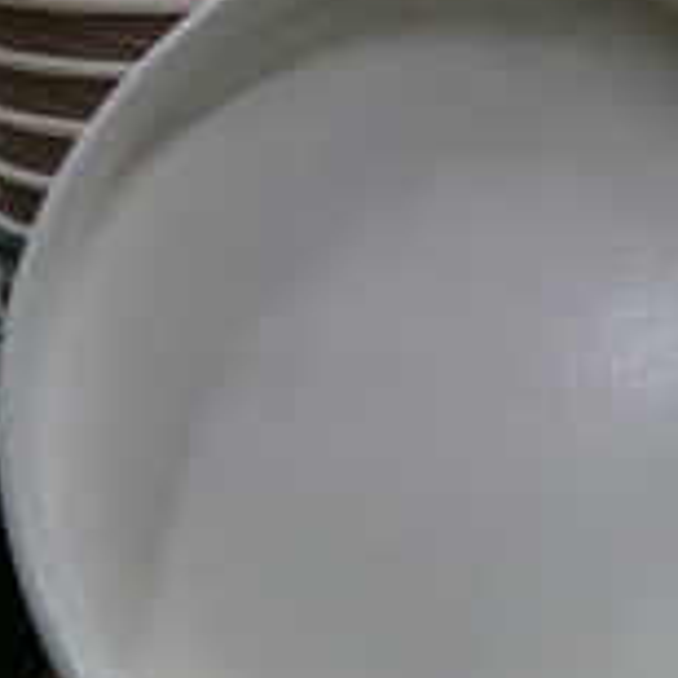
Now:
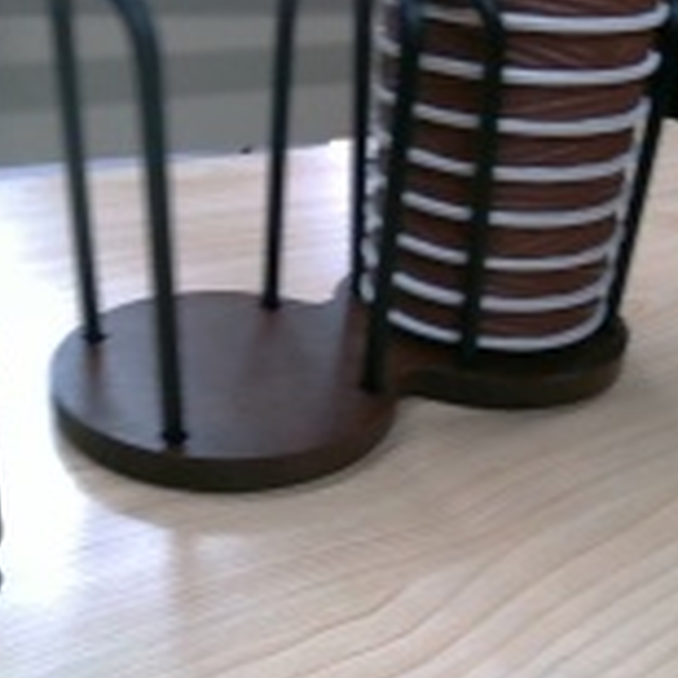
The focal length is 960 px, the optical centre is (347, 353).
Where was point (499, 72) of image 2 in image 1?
hidden
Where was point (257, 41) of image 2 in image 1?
hidden
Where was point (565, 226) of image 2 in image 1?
hidden
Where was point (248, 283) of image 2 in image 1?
out of view
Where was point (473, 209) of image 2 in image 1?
hidden
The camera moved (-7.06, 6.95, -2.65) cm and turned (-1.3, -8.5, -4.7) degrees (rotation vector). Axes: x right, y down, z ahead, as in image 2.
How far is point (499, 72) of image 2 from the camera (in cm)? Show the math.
Same point in image 1: hidden, so can't triangulate
Depth by eye ≈ 26.0 cm
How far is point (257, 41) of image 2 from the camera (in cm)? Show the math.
Same point in image 1: hidden, so can't triangulate
Depth by eye ≈ 168.3 cm
